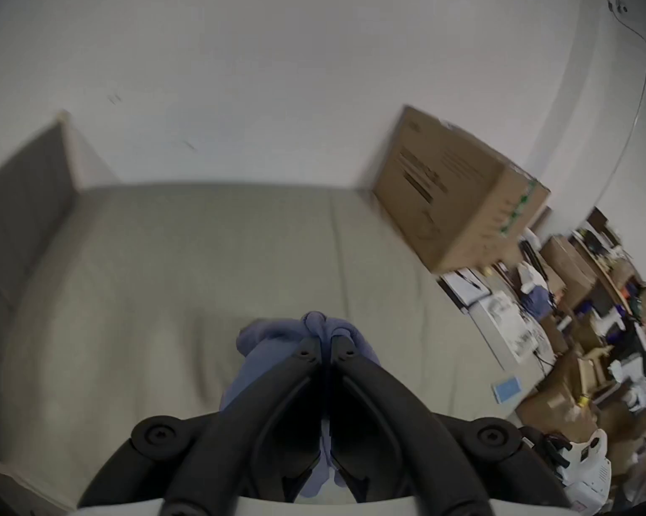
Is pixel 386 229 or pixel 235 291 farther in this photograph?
pixel 386 229

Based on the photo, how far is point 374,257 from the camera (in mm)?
848

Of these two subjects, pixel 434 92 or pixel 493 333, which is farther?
pixel 434 92

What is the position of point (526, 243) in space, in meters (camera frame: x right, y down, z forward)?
(1.302, -0.062, 1.160)

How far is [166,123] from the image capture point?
68.7 cm

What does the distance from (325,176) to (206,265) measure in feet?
2.385

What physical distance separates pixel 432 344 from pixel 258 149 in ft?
3.181

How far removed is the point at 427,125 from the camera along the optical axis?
0.815 metres

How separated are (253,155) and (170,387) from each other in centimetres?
88.7

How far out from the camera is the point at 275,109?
80.0 cm

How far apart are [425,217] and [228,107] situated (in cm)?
88.5

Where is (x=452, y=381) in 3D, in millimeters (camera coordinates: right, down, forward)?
(363, 359, 563)

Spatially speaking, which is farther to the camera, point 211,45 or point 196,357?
point 211,45

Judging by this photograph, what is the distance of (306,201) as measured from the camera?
0.993m

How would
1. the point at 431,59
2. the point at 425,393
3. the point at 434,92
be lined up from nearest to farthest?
the point at 425,393 < the point at 431,59 < the point at 434,92

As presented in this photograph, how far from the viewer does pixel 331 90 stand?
2.618 ft

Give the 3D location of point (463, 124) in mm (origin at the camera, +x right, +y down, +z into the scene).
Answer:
(815, -757, 1071)

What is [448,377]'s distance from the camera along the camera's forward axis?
1.868 feet

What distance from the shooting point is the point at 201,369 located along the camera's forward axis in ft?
1.436

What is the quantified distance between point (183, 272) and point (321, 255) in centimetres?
42.9

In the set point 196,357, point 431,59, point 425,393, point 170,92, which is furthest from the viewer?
point 431,59

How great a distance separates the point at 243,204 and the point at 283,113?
0.401 m

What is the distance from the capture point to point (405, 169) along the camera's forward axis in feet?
3.179
